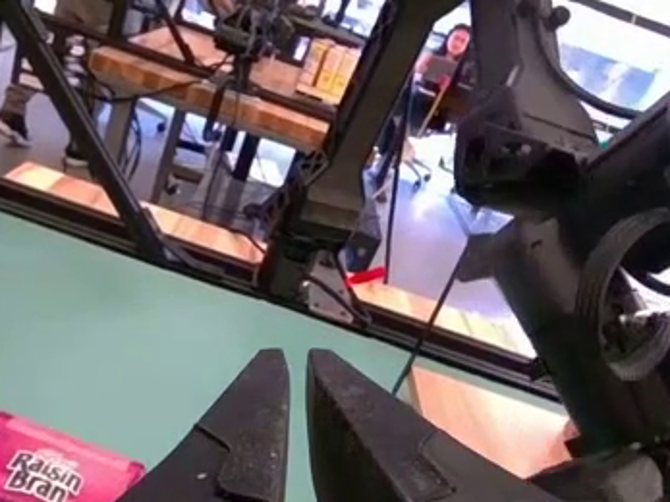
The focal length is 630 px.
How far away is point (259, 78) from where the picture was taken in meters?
1.722

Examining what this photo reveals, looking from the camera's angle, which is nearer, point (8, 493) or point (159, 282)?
point (8, 493)

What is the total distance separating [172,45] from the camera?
1.792 meters

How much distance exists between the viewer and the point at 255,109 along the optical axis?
5.297 feet

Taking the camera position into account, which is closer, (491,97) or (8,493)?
(8,493)

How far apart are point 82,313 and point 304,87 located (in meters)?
1.381

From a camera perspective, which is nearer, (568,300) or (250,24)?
(568,300)

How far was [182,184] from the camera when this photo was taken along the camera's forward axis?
2.671 meters

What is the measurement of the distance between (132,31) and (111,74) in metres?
0.268

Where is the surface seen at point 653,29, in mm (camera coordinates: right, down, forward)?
(1809, -1267, 3897)

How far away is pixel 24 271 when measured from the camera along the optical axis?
56.0cm

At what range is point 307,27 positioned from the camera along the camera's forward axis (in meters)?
1.805

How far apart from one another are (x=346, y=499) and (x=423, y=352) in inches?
25.09

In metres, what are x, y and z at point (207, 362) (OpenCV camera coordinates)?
(-0.114, 0.099, 0.547)

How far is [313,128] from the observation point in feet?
5.434

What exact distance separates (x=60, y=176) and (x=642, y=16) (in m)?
3.942

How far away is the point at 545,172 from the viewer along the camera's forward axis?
338 mm

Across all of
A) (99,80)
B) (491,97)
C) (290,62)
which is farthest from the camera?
(290,62)

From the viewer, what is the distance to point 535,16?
411 millimetres

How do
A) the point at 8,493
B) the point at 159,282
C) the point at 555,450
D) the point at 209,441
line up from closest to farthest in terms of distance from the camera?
1. the point at 209,441
2. the point at 8,493
3. the point at 555,450
4. the point at 159,282

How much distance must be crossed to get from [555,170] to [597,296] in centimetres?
7.0

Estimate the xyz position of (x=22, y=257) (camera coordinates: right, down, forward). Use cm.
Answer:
(-30.6, 0.6, 57.8)

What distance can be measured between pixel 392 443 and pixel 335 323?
2.045 feet
